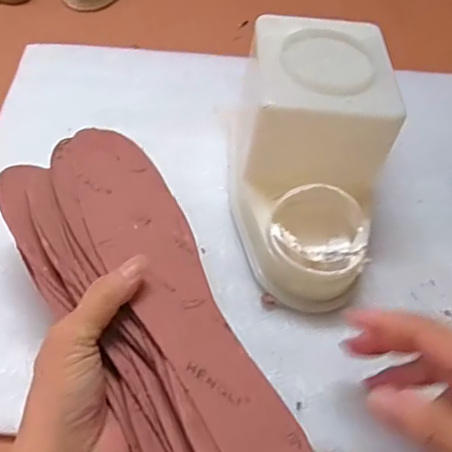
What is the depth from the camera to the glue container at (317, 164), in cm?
40.4
